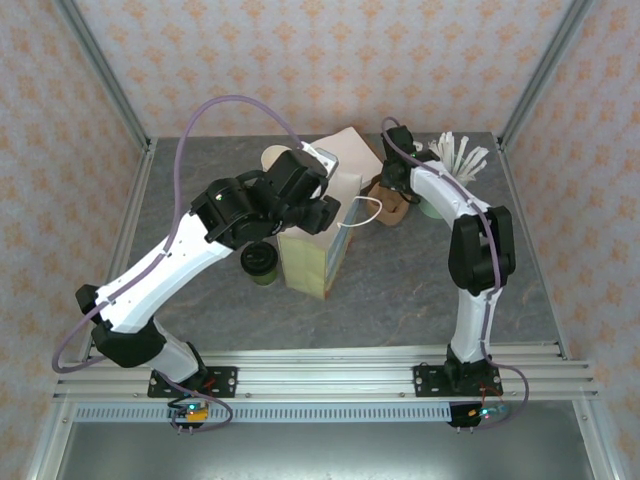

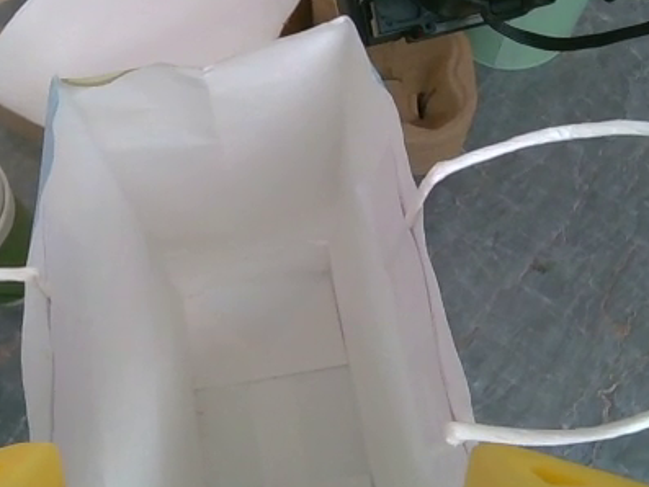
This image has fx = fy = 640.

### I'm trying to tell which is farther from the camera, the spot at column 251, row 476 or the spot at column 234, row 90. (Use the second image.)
spot at column 251, row 476

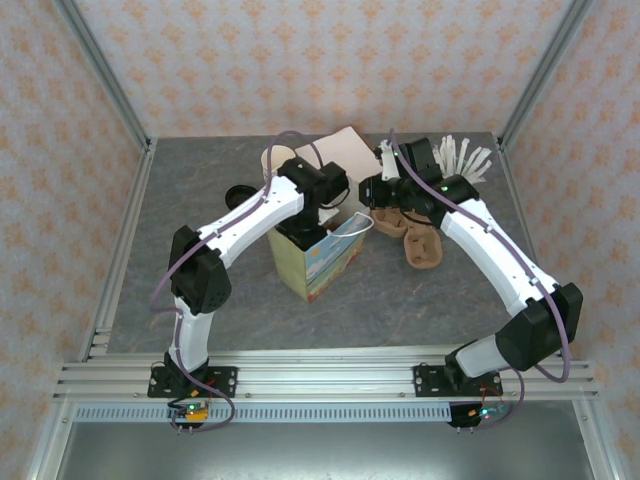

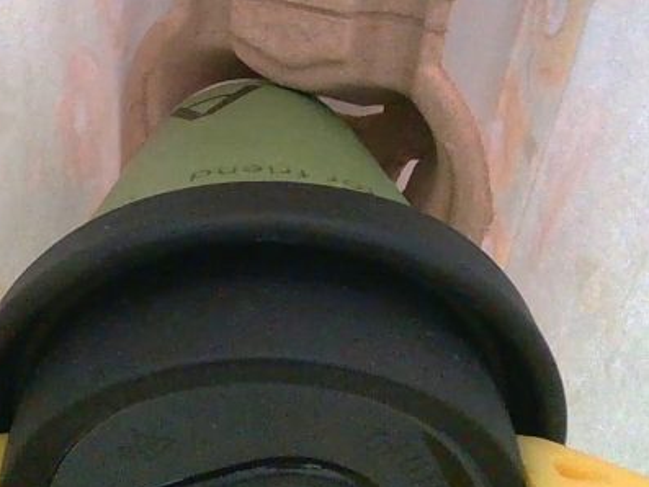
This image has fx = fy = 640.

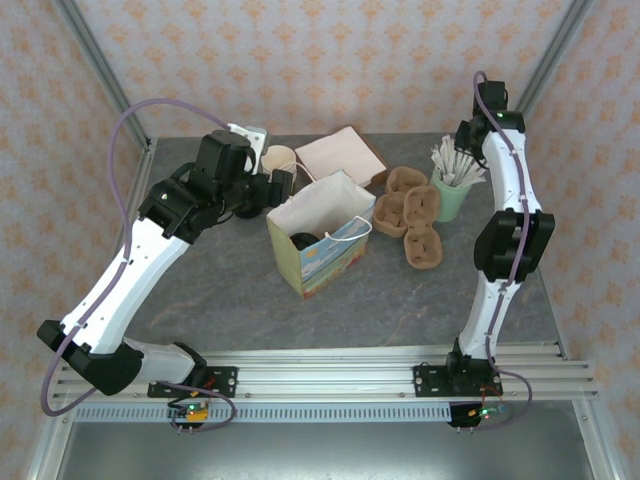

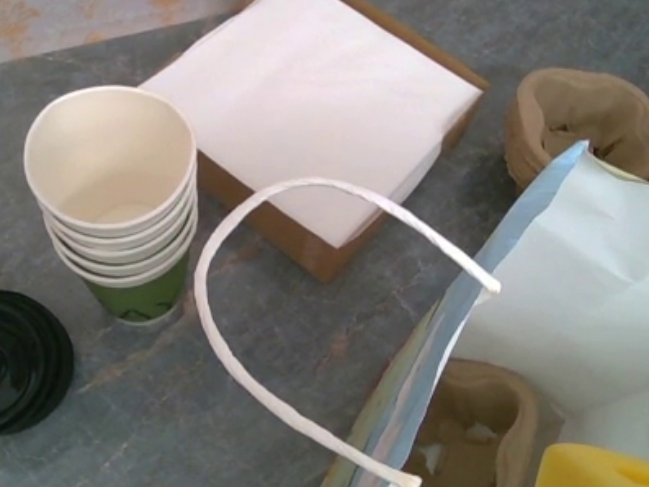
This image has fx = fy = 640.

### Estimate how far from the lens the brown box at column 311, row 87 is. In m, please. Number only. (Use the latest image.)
0.519

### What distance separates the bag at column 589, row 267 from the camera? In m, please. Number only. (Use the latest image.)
0.284

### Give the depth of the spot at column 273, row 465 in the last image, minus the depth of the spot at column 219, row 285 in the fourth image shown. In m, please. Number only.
0.356

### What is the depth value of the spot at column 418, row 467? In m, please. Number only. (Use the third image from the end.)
0.074

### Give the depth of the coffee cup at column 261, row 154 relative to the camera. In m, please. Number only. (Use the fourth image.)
0.098

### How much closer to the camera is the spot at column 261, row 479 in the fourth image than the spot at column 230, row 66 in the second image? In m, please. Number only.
0.150

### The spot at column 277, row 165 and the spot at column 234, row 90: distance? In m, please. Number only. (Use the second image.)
0.064

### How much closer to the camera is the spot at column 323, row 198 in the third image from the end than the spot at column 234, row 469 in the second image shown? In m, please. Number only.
0.343

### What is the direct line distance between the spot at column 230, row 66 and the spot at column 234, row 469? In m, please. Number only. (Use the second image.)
0.289

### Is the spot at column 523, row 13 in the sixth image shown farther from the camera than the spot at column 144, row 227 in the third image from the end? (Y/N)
Y

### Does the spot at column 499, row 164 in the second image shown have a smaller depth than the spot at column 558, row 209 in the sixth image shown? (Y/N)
N

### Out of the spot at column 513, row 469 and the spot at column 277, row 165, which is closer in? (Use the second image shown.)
spot at column 513, row 469

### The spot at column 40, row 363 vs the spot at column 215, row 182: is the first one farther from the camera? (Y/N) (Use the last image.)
N

